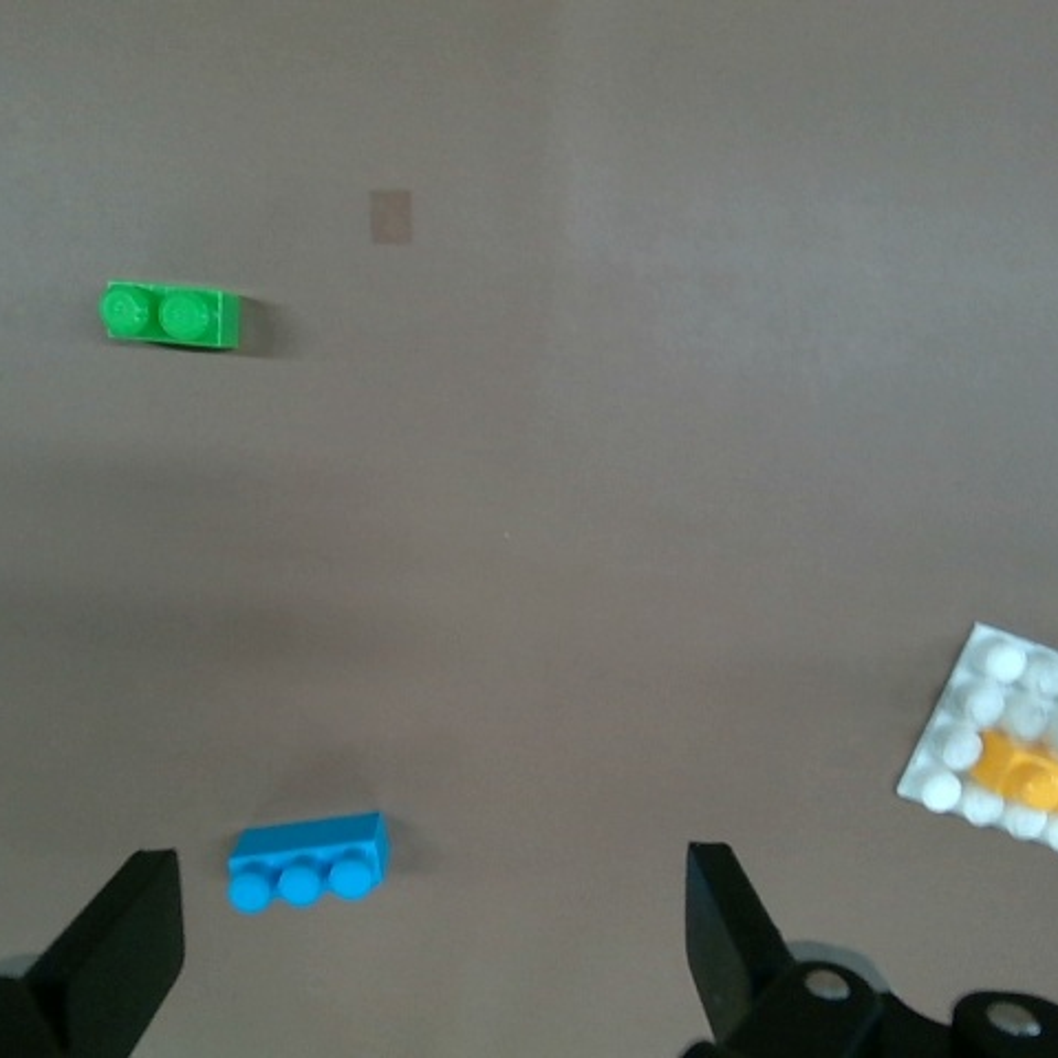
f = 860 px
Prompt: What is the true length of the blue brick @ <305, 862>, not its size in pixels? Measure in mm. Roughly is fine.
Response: 101

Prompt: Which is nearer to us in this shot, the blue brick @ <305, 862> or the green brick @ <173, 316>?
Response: green brick

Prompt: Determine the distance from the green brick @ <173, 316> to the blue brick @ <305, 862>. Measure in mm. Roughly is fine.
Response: 337

